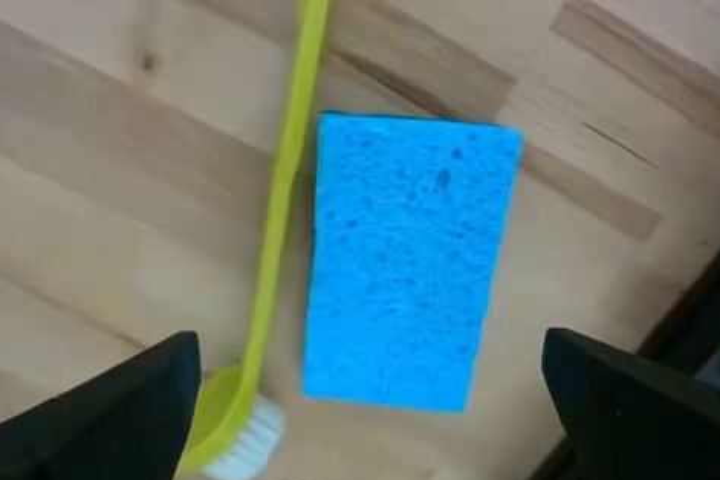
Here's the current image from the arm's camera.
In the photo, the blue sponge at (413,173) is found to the right of the gripper.
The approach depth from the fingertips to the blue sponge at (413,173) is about 60 mm.
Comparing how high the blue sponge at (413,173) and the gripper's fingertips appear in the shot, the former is higher.
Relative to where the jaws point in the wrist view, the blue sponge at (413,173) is 29 mm up.
